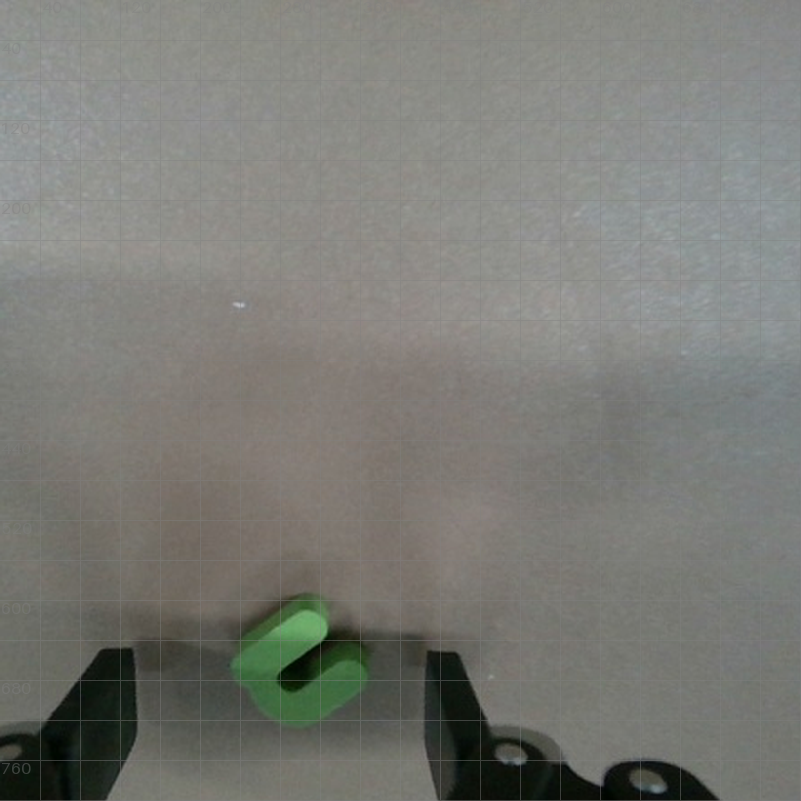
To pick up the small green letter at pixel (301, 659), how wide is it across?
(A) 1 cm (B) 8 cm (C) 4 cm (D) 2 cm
D
